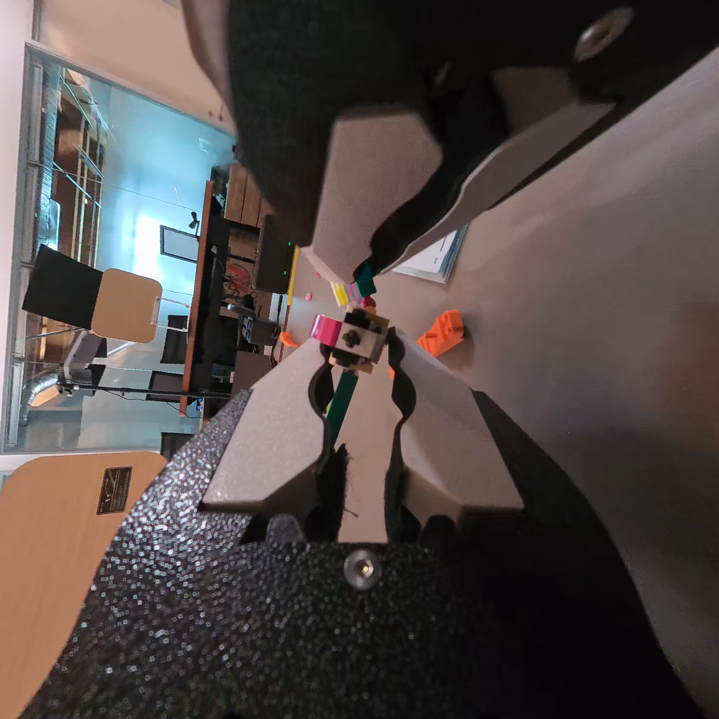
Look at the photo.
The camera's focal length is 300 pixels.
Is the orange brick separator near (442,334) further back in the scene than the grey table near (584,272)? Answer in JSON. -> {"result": true}
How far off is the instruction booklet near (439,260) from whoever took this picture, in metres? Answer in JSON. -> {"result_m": 0.183}
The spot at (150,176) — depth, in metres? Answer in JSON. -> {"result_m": 3.158}
